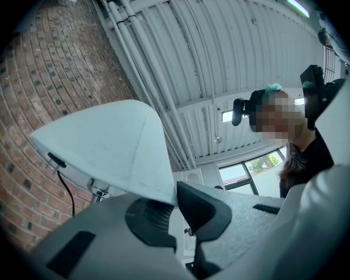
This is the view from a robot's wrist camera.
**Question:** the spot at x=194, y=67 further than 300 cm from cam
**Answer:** no

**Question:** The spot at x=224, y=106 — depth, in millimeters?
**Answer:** 1595

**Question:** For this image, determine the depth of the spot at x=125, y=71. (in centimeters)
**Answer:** 90.2

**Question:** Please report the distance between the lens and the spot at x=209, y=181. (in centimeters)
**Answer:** 217.7

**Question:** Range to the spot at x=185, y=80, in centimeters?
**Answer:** 131.5

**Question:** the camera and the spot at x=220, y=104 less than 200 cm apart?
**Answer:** yes

